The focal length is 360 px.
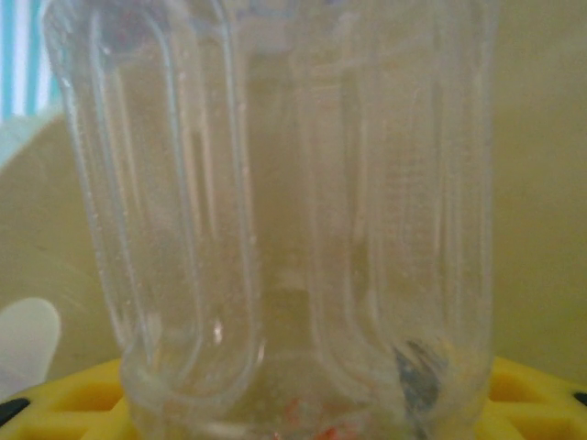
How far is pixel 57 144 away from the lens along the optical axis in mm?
130

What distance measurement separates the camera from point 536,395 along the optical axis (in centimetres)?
6.1

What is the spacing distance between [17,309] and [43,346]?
1.7 centimetres

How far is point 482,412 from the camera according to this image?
5.8cm

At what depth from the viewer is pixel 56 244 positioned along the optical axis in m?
0.132

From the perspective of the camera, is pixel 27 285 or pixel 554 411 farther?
pixel 27 285

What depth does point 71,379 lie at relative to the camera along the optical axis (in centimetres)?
6.8

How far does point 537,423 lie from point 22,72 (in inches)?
8.19

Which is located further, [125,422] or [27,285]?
[27,285]

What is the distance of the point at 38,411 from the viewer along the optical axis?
2.31 inches

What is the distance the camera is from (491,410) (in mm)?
58

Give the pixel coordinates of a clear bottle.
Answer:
(275, 211)

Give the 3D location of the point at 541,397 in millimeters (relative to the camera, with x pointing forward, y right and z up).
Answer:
(61, 43, -30)

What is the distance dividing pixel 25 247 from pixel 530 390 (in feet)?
0.487

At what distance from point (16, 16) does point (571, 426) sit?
0.678ft

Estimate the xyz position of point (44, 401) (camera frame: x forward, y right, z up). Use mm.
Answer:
(61, -42, -31)

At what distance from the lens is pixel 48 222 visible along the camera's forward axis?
129mm
